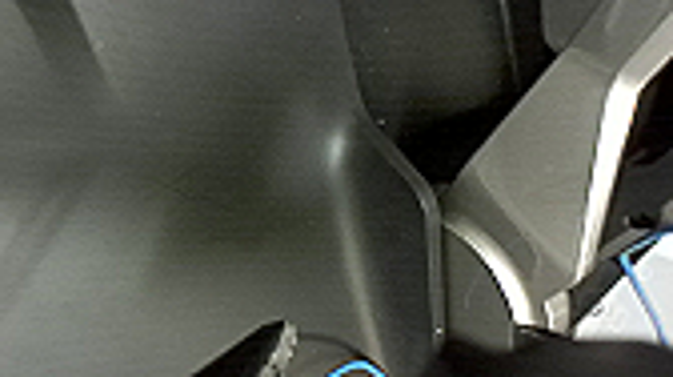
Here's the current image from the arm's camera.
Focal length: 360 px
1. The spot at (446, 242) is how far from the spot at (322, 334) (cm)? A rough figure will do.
Estimated: 10cm.
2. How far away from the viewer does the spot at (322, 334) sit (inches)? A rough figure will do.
Depth: 9in.
